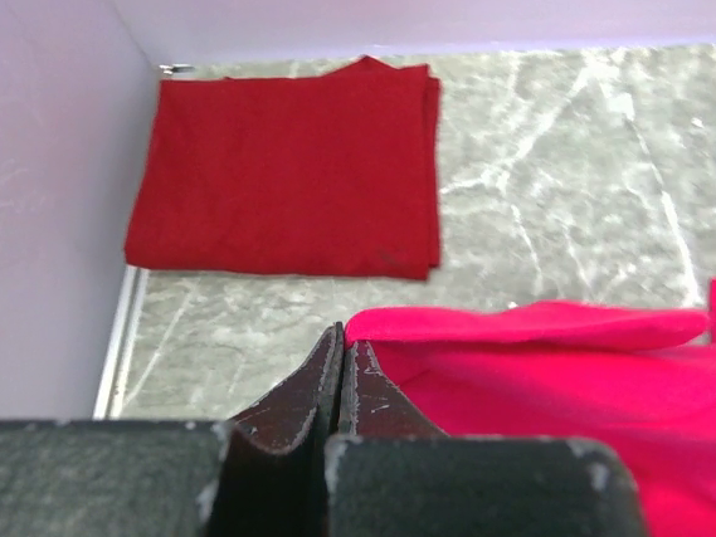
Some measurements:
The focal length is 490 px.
How far is pixel <677, 279> from me, looking through this camera? Tell me briefly. 0.395 m.
What distance is there between pixel <50, 255> and pixel <677, 279>? Tell me briefly. Roughly 0.514 m.
hey which is further back, pixel <712, 205> or pixel <509, 369>
Answer in a sentence. My answer is pixel <712, 205>.
What's the depth to pixel <120, 341>? Answer in a sentence. Its depth is about 0.435 m.
How far is pixel <50, 255> from me, looking through this camera? Answer in a sentence. It's 0.405 m away.
How far away does pixel <194, 299> sit from the point where this was shot? Answer in a sentence. It's roughly 0.439 m from the lens.
What's the 3D distance pixel <120, 341> to pixel <712, 205>? Tell me briefly. 0.529 m
What's the distance to pixel <140, 327> from the camera position? Answer in a sentence. I'd estimate 0.436 m.
